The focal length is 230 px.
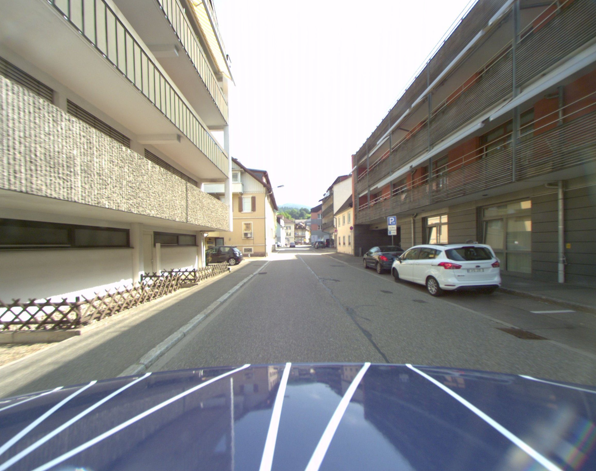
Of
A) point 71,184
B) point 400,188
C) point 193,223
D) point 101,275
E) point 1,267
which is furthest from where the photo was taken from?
point 400,188

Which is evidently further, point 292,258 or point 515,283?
point 292,258

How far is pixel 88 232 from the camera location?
5689 mm

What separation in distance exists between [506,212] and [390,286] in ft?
19.2

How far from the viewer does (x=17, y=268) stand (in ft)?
13.5

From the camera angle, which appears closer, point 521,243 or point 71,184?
point 71,184

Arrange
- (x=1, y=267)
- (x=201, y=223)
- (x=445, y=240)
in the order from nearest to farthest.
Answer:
(x=1, y=267), (x=201, y=223), (x=445, y=240)

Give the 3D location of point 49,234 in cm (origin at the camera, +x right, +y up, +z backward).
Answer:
(-531, 1, -477)

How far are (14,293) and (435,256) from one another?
989cm

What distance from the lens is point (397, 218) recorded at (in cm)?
1761

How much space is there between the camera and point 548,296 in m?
6.73

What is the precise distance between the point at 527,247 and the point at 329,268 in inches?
366

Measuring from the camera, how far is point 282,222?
251 feet

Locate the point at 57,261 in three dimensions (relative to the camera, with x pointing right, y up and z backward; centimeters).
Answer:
(-525, -56, -484)

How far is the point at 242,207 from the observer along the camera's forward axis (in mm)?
27046

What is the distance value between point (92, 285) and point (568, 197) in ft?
45.6

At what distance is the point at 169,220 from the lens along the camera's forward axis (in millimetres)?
6305

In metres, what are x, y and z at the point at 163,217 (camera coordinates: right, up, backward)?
(-3.50, 0.47, -5.92)

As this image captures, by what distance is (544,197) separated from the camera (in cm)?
833

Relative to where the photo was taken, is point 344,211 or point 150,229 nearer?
point 150,229

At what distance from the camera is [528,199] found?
29.0 ft

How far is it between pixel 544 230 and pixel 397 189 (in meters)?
11.1

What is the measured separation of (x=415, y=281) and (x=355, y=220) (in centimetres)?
1666
